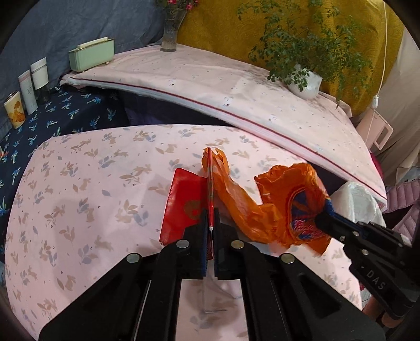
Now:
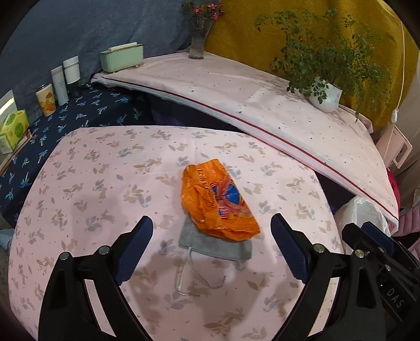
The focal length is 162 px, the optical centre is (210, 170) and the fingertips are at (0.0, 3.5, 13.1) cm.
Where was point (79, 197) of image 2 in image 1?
[64, 223]
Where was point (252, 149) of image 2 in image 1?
[245, 144]
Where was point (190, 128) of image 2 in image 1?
[176, 126]
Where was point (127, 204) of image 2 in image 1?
[122, 225]
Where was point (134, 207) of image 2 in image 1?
[131, 227]
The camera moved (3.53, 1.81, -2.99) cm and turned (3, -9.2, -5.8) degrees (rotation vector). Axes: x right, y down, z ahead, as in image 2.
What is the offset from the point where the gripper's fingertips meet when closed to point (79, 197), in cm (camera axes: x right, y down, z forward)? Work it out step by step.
Match in image 1: (64, 223)
Lens distortion: too large to triangulate
Depth by eye ~ 21.1 cm
Right of the camera ~ -22.8 cm
Down from the camera ~ 4.7 cm
Offset = (right, down, depth) - fingertips = (-22.8, 4.7, 21.1) - (0.0, 3.5, 13.1) = (-22.8, 1.2, 8.0) cm
Between the fingers? no
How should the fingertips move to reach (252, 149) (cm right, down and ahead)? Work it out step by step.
Match in image 1: (245, 144)
Lens distortion: small
With the camera's turn undone = (245, 144) rotated by (-3, 9.2, 5.8) degrees = (275, 157)
Disparity in x = 275 - 252 = 23 px
Pixels from centre = 275 - 210 = 65 px
Depth = (focal length * move right - pixels from centre * move ahead) / disparity = (162 * 3.53 - 65 * (-2.99)) / 23 = (571.86 - (-194.35)) / 23 = 766.21 / 23 = 33.3 cm
Right of the camera ~ 8.9 cm
Down from the camera ~ -4.3 cm
Offset = (right, down, depth) - fingertips = (8.9, -4.3, 33.3) - (0.0, 3.5, 13.1) = (8.9, -7.8, 20.2) cm
Between the fingers? no
